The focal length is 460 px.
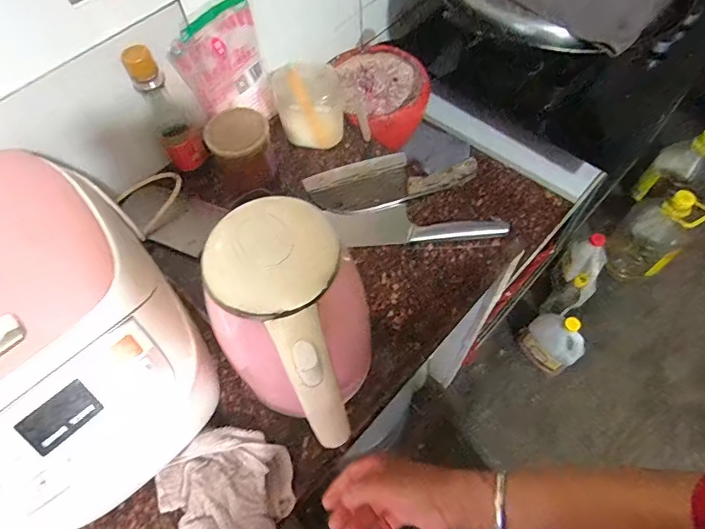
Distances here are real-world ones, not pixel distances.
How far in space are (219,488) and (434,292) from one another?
1.092 feet

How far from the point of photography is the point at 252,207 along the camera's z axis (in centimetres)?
36.3

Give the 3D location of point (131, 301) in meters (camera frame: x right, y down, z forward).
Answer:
(-0.191, 0.032, 0.395)

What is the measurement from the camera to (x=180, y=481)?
0.483 m

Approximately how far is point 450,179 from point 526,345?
790 millimetres

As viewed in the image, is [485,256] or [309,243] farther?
[485,256]

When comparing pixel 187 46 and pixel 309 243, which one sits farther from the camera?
pixel 187 46

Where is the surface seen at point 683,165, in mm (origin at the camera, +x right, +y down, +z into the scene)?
(1088, -326, 1499)

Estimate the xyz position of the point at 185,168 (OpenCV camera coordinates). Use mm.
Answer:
(-246, -142, 674)

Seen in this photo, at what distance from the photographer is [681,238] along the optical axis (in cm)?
127.1

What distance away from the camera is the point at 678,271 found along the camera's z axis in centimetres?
137.7

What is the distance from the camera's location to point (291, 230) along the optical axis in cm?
34.8

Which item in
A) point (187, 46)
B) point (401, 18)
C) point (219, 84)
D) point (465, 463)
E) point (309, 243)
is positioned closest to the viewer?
point (309, 243)

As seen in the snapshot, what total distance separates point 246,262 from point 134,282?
0.445 ft

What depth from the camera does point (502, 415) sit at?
125.8 centimetres

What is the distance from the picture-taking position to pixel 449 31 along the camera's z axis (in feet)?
2.521

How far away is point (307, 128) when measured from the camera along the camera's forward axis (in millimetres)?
690

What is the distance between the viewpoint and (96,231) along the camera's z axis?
41.9 centimetres

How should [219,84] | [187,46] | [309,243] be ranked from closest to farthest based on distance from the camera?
[309,243]
[187,46]
[219,84]

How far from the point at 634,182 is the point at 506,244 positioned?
1152mm

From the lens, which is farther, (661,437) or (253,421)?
(661,437)

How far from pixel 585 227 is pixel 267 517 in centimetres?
146.9

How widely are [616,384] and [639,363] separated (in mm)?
96
